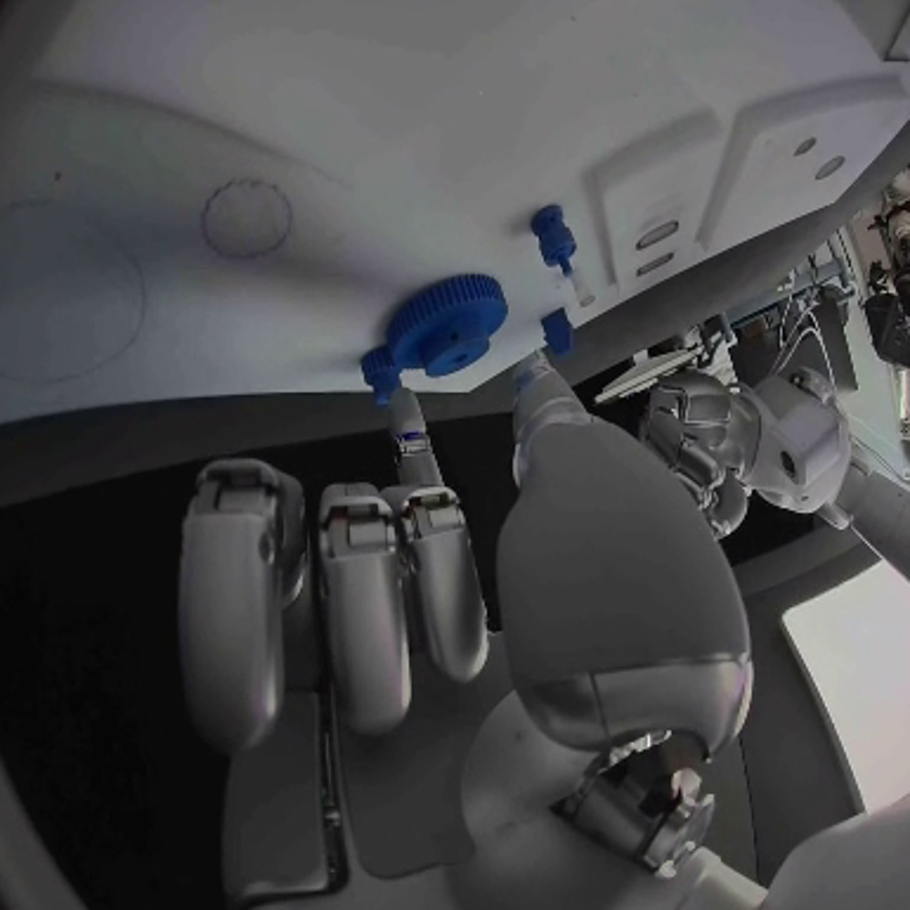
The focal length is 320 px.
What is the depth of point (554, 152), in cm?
8.0
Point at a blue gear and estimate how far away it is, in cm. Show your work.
Pixel: (447, 325)
Edges: (390, 356), (504, 299)
Size in pixels = √((504 - 390)² + (356 - 299)²) = 127 px
Physical size ≈ 5.7 cm
Distance = focal length × physical size / size in pixels = 320 × 5.7 / 127 = 14.4 cm
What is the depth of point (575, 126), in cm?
7.2
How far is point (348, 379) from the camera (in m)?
0.175
